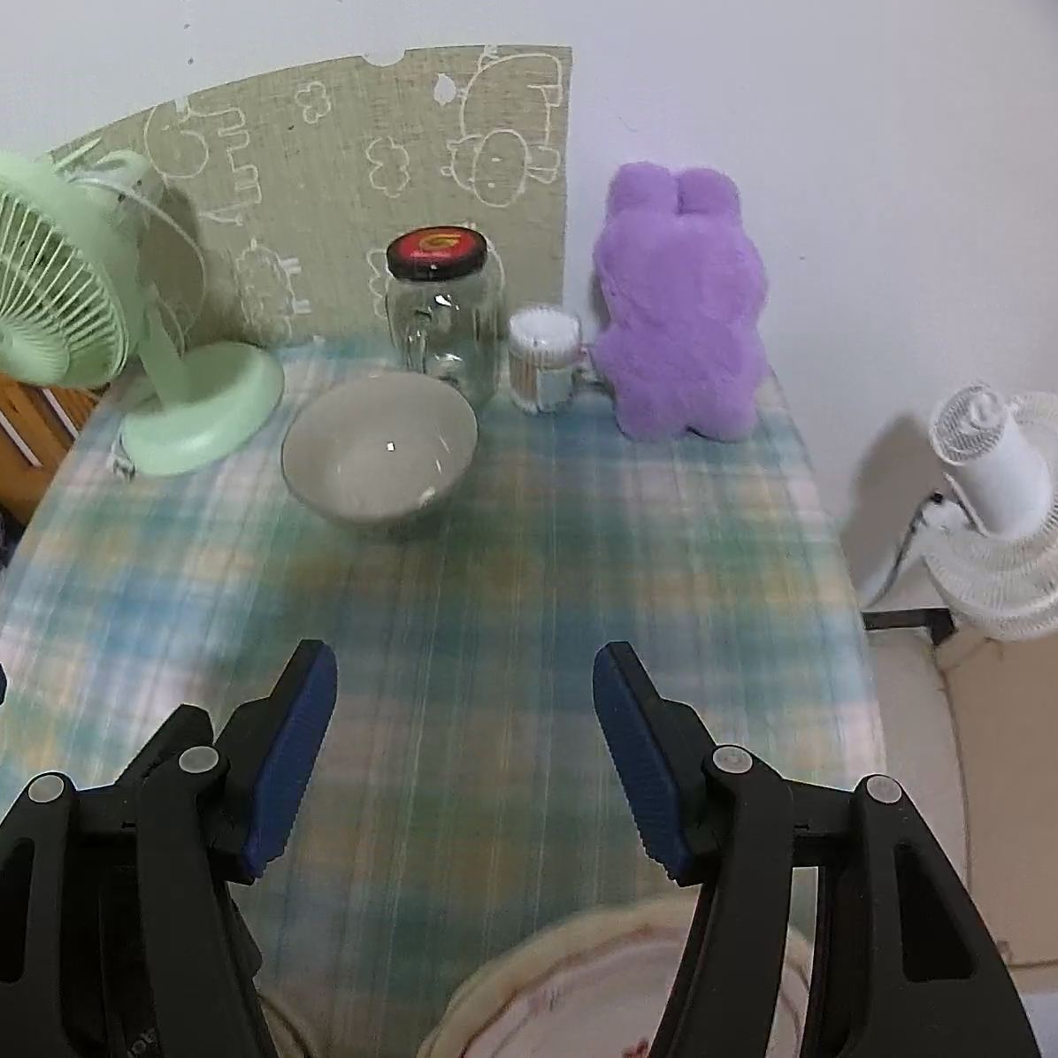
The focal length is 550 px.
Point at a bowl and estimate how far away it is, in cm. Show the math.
Pixel: (380, 448)
Edges: (283, 474), (477, 428)
Size in the image = sqrt((477 - 283)**2 + (474 - 428)**2) = 199 px
True size ~ 12.6 cm
Depth = focal length * true size / size in the image = 550 * 12.6 / 199 = 34.8 cm
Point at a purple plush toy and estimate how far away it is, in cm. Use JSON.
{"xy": [680, 353], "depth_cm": 36.3}
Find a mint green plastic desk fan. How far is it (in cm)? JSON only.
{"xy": [32, 245], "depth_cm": 21.1}
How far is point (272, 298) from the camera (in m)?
0.49
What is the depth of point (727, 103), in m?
0.30
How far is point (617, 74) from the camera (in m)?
0.30
